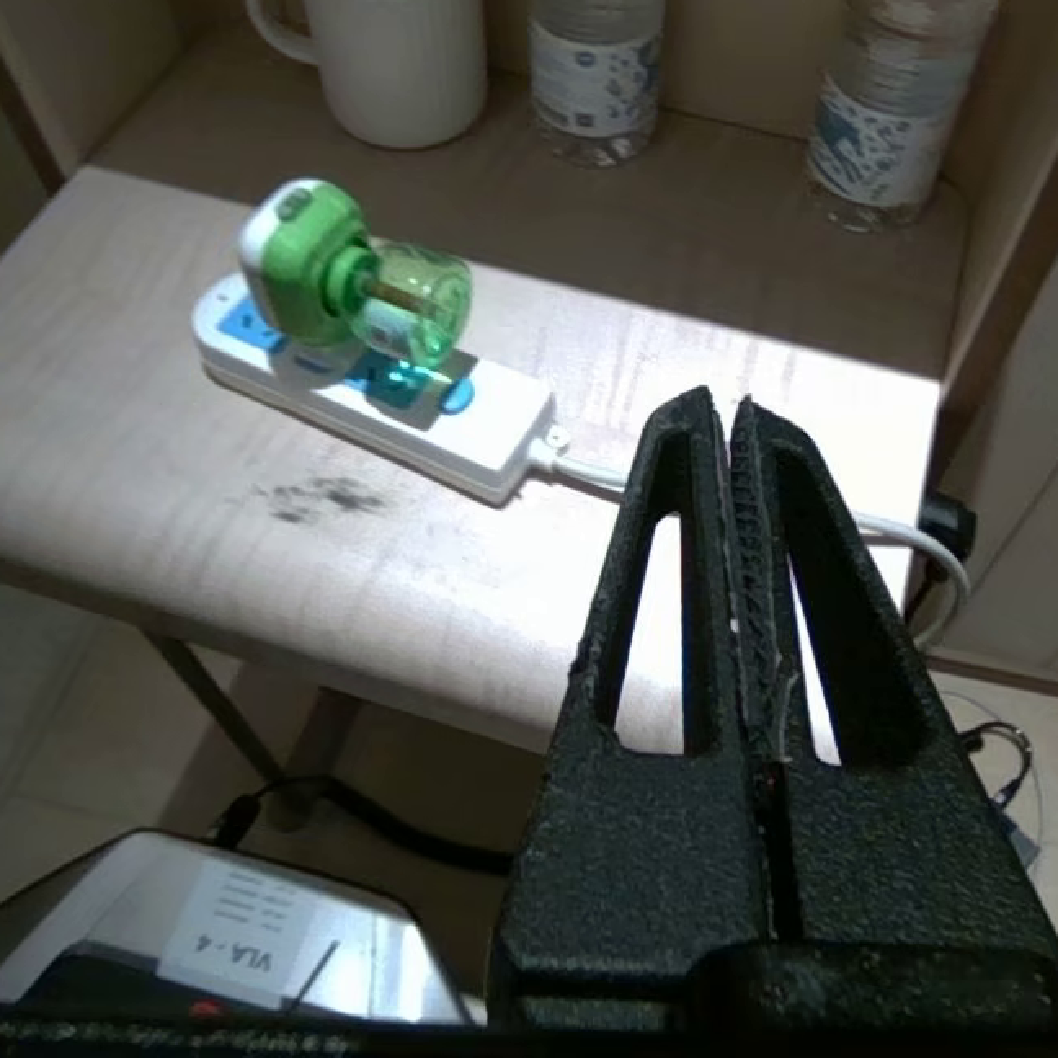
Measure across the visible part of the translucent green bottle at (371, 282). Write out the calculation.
True size ≈ 8.0 cm
Edge pixels: (263, 246), (467, 314)
Apparent size = sqrt((467 - 263)^2 + (314 - 246)^2) = 215 px
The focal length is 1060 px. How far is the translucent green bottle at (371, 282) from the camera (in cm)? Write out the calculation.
Depth = focal length * true size / apparent size = 1060 * 8.0 / 215 = 39.4 cm
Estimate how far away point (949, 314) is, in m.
0.527
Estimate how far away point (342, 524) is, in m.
0.450
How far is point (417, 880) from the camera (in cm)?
107.6
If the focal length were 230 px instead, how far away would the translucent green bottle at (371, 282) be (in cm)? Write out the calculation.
Depth = focal length * true size / apparent size = 230 * 8.0 / 215 = 8.6 cm
